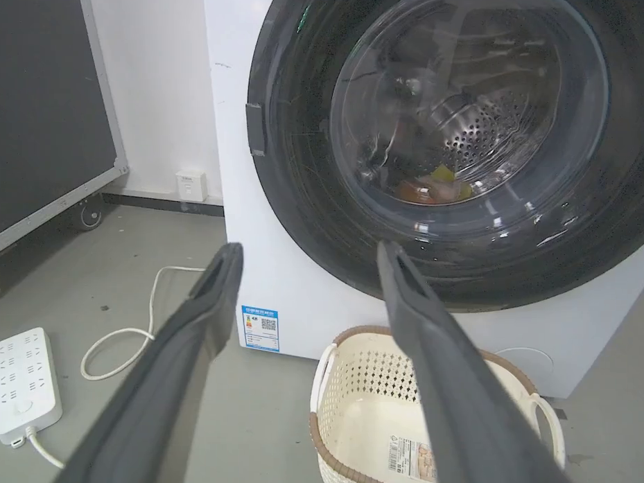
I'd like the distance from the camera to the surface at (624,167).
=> 0.361 m.
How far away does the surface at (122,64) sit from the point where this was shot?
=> 0.986 m from the camera.
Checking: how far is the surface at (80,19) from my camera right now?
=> The surface at (80,19) sits about 0.874 m away.
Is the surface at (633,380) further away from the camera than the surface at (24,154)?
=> No.
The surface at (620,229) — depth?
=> 0.384 m.
